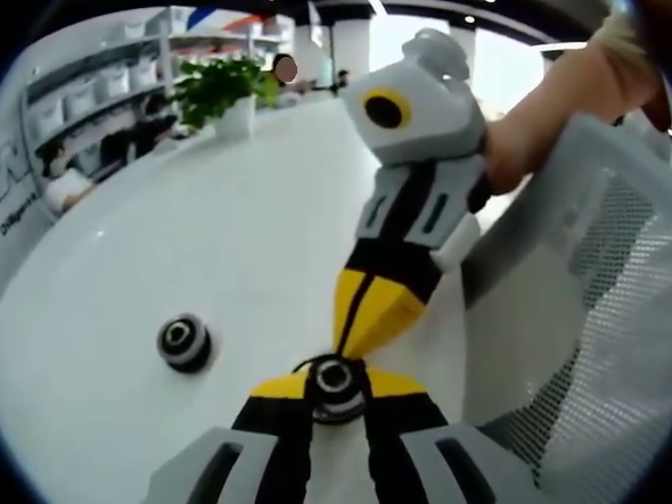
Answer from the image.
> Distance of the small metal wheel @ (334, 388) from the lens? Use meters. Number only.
0.113
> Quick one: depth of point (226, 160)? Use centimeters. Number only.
48.0
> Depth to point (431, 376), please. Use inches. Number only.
5.2
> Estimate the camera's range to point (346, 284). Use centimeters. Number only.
13.6
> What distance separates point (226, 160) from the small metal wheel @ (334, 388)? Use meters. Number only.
0.523
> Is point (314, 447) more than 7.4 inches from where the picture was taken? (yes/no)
No.
